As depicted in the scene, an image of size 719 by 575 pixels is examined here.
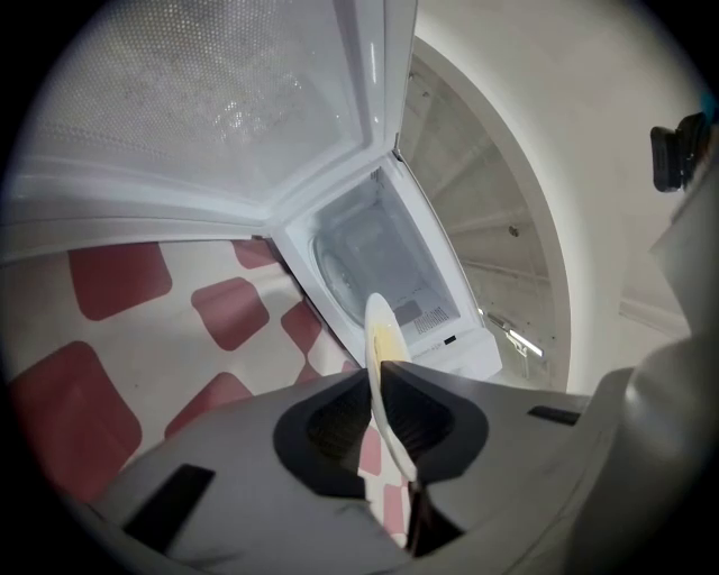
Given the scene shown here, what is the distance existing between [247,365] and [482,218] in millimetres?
3307

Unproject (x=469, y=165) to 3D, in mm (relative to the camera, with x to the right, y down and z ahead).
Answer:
(1504, -1816, 2071)

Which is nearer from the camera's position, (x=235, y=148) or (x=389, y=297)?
(x=235, y=148)

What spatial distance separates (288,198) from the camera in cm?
19.1

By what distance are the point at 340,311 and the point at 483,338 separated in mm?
244

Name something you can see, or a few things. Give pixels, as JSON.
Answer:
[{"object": "plate", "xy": [381, 349]}]

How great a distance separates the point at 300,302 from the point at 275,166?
0.188 meters

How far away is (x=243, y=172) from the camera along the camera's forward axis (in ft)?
0.391

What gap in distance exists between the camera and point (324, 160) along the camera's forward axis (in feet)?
0.548

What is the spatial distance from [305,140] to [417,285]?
440mm

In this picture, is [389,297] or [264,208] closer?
[264,208]

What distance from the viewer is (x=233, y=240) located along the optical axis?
17.9 cm

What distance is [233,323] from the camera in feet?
0.446

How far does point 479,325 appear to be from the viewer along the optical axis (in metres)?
0.272

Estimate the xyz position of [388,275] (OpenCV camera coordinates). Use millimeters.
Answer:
(53, -27, 494)

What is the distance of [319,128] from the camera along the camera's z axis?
0.396ft

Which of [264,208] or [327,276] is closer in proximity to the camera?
[264,208]

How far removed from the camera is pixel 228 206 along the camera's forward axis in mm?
135
